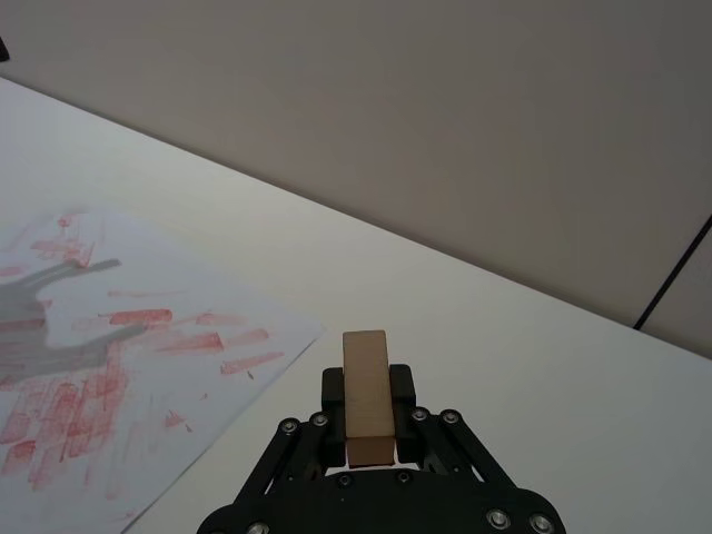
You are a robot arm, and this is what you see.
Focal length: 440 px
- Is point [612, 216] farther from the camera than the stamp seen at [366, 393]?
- Yes.
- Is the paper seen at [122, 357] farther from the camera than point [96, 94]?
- No.
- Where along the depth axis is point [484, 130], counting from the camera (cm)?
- 33.4 cm.
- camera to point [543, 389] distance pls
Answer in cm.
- 29.4 cm.
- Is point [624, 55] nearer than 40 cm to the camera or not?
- Yes.
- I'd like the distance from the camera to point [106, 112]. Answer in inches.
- 21.8 in.
